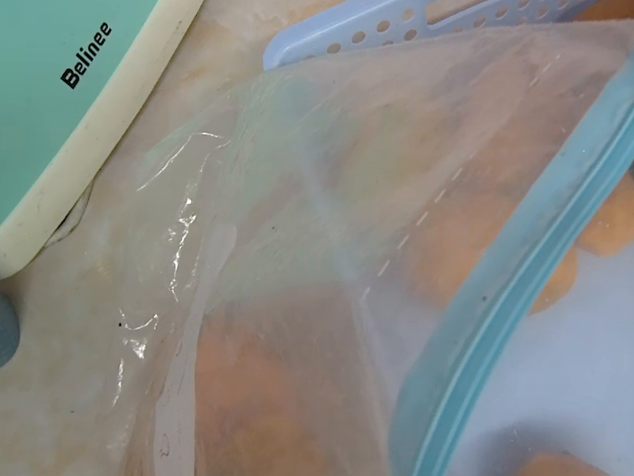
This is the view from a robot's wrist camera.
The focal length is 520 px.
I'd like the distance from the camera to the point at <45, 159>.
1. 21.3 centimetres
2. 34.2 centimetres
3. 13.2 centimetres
2

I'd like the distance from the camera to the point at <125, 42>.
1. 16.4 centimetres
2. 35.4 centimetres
2

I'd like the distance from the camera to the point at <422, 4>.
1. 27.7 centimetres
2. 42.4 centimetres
1

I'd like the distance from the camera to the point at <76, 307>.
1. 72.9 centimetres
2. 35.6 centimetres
2

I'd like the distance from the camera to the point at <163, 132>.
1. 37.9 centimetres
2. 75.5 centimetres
1

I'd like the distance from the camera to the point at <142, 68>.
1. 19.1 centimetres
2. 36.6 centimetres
2

